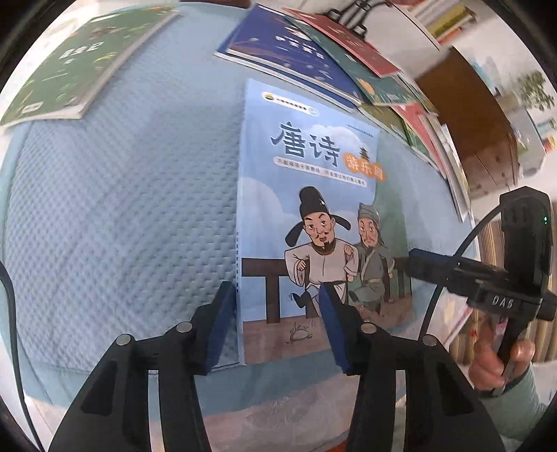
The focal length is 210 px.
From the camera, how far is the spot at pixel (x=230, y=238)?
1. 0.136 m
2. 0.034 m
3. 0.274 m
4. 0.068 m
1. 0.136 m
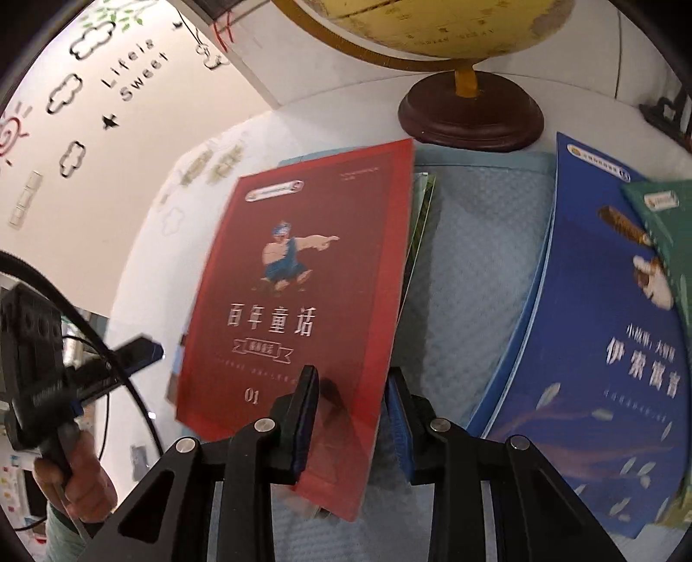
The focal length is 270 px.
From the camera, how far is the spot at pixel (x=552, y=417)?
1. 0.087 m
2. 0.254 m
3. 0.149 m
1. 0.087 m
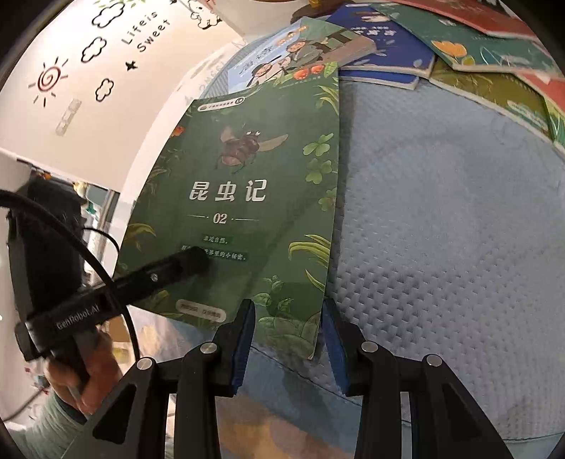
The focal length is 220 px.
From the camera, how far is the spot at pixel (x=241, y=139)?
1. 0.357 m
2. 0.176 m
2. 0.176 m
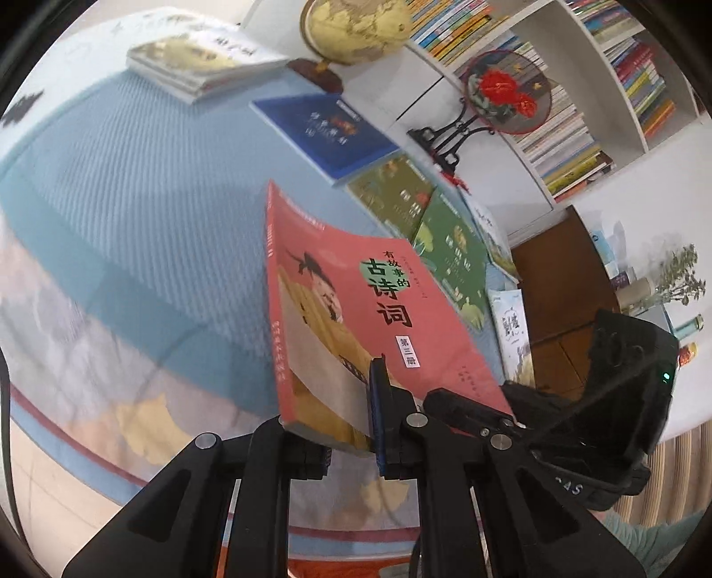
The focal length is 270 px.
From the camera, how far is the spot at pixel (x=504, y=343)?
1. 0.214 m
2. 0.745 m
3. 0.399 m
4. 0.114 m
3. 0.399 m
